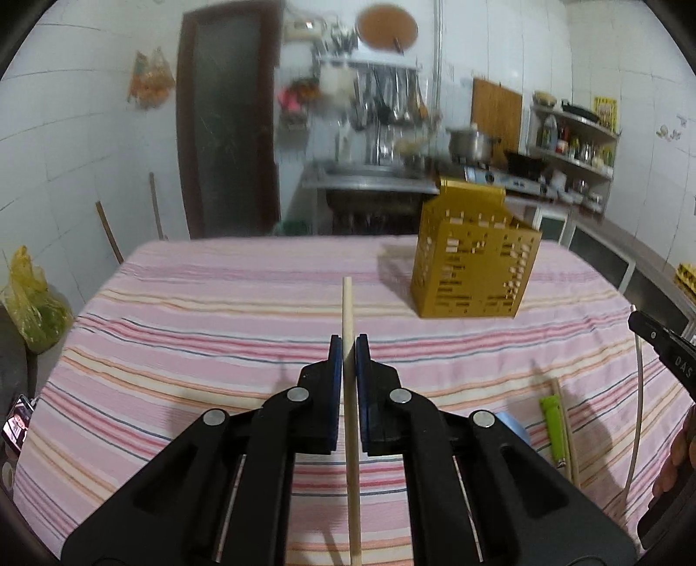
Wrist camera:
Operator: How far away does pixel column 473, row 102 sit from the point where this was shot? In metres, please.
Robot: 1.309 metres
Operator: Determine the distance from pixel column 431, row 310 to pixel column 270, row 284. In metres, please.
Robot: 0.223 metres
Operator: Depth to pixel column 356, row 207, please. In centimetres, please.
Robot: 115.3 centimetres
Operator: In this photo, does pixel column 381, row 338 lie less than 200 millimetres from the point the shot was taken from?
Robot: no
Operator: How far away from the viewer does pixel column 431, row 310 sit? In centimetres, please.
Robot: 32.6 centimetres
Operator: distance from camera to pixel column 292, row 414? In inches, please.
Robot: 2.6 inches
